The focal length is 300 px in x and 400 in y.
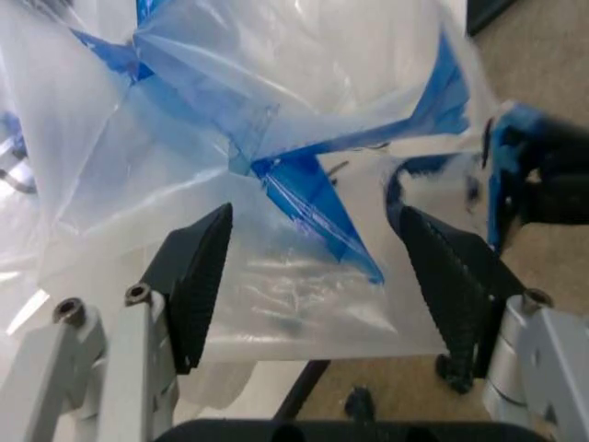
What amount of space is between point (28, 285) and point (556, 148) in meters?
0.31

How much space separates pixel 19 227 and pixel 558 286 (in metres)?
0.68

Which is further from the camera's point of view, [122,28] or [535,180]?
[122,28]

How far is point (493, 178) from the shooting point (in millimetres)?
124

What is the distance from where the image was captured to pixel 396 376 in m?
0.52

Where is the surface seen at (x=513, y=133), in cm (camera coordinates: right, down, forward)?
(8.8, -2.6, 11.7)

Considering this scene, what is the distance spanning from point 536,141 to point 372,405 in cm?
47.8

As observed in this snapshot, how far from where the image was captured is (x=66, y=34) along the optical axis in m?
0.19

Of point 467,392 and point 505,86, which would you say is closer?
point 467,392

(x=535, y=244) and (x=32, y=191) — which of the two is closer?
(x=32, y=191)

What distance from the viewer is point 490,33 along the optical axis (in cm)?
80.6

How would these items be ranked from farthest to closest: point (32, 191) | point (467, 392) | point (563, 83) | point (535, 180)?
1. point (563, 83)
2. point (467, 392)
3. point (32, 191)
4. point (535, 180)

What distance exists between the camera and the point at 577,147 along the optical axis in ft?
0.36

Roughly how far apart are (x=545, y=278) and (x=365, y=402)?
338 mm

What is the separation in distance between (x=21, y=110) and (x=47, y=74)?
2.2 cm

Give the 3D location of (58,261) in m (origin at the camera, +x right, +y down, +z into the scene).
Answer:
(-0.168, 0.021, 0.213)

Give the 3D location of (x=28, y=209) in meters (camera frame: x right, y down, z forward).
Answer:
(-0.178, -0.007, 0.201)

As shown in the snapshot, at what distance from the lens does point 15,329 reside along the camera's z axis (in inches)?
8.35

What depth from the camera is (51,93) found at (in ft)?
0.61

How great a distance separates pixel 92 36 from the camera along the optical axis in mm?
200

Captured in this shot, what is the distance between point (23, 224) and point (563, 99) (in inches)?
35.27

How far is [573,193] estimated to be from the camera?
4.32 inches

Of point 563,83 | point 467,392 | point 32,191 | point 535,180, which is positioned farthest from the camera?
point 563,83
